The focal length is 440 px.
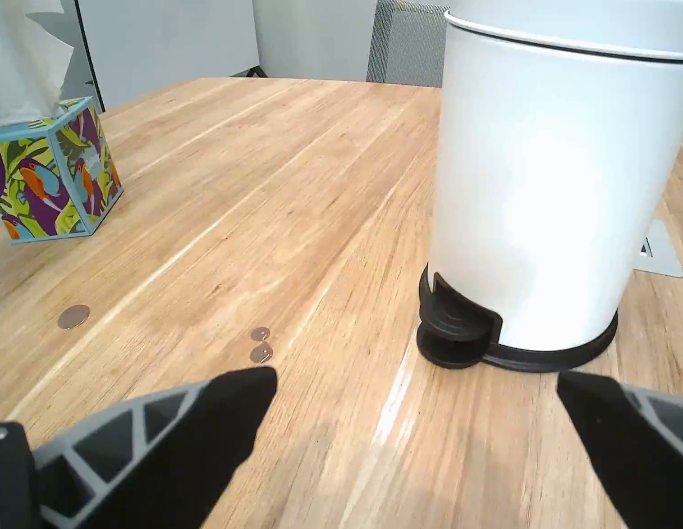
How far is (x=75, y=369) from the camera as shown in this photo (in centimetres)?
35.8

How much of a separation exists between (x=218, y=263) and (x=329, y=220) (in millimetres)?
133

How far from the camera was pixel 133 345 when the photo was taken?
37.5cm

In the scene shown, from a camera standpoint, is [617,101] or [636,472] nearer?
[636,472]

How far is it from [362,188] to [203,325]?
28.1 centimetres

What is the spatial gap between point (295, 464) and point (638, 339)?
11.67 inches

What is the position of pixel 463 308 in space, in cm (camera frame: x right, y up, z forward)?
(8.9, -3.3, 31.9)

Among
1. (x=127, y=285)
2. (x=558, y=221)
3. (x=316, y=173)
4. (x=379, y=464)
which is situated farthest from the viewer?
(x=316, y=173)

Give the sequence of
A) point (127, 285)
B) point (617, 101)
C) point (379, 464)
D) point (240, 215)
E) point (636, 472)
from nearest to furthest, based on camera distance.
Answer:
point (636, 472) < point (617, 101) < point (379, 464) < point (127, 285) < point (240, 215)

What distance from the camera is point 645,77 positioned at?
18.6 cm

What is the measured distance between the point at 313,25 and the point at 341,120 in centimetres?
237.2

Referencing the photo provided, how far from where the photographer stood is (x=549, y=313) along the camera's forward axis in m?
0.290

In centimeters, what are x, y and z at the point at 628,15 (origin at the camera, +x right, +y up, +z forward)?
(12.8, 11.5, 16.9)

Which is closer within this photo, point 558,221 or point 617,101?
point 617,101

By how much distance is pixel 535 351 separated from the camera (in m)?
0.312

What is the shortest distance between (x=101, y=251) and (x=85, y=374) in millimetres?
182

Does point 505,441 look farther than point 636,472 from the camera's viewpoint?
Yes

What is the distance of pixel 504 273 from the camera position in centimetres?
28.5

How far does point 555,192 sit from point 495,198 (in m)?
0.038

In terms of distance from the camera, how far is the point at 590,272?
0.267 metres

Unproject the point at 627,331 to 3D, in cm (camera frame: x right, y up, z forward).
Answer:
(24.8, -6.0, 34.4)

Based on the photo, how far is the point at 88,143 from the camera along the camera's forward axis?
0.515 meters

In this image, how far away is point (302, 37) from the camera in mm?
2852
